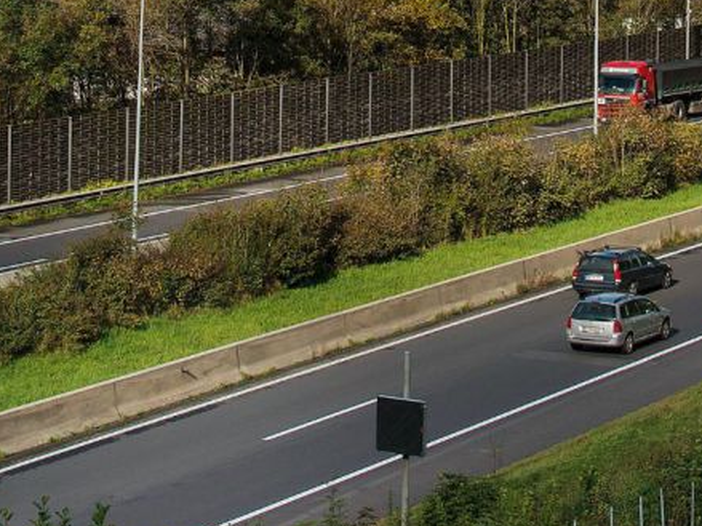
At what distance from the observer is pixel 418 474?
108 feet

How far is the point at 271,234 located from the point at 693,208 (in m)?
12.1

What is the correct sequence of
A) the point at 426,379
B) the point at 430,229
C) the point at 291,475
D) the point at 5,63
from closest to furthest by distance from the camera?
the point at 291,475 < the point at 426,379 < the point at 430,229 < the point at 5,63

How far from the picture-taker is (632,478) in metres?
27.3

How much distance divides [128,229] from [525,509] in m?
21.5

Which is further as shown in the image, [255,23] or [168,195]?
[255,23]

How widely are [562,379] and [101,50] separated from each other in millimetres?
30861

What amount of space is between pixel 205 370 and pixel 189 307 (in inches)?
195

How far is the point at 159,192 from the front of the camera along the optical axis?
5830 centimetres

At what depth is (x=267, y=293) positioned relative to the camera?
148 ft

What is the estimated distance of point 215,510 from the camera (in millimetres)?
31297

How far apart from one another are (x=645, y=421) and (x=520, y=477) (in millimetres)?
4366

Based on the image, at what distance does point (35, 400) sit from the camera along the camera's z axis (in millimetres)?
36525

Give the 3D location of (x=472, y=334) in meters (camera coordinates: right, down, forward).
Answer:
(2.46, 1.46, 42.53)

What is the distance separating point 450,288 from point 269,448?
1079cm

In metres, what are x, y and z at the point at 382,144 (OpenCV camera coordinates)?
(0.93, -3.45, 61.40)

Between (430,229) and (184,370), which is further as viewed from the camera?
(430,229)

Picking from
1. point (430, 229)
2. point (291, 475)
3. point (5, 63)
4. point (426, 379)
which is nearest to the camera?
point (291, 475)

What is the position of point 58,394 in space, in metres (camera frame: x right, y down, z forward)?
(-5.15, 2.31, 36.96)

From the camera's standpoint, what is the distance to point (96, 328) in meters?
41.3

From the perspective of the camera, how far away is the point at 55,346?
133 ft

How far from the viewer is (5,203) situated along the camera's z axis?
55442 millimetres

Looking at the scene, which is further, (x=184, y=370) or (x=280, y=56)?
(x=280, y=56)
